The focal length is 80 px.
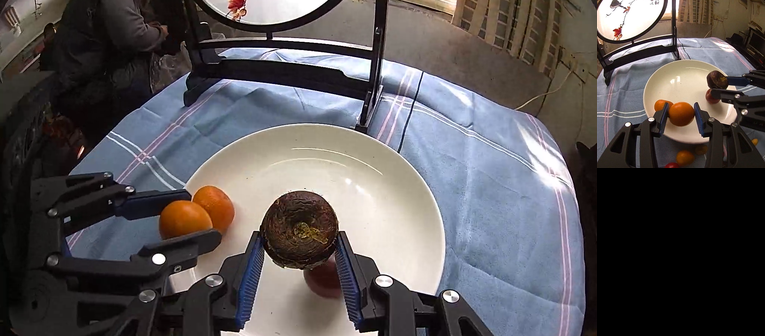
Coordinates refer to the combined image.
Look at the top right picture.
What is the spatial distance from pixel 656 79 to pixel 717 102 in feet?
0.588

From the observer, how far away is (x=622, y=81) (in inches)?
9.41

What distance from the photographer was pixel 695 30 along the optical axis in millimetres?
872

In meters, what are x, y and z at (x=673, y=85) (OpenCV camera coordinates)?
(-0.024, 0.004, 0.236)

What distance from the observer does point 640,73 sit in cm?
28.0

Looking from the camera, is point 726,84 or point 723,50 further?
point 723,50

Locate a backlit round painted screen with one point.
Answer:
(629, 19)

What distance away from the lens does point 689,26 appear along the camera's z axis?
2.682 ft

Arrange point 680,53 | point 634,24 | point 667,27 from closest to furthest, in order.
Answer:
point 634,24 < point 680,53 < point 667,27

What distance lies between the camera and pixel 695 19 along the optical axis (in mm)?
613

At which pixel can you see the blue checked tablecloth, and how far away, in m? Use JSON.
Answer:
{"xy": [708, 51], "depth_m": 0.397}

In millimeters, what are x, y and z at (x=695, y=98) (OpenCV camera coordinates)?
(39, 39, 209)

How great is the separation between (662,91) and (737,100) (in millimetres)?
188

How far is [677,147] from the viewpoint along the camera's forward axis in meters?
0.131

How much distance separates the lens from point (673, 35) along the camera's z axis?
274mm

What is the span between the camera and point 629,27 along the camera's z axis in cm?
18.9

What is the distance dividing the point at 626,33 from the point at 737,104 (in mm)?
364

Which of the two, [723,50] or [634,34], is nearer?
[634,34]

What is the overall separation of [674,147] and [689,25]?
43.91 inches
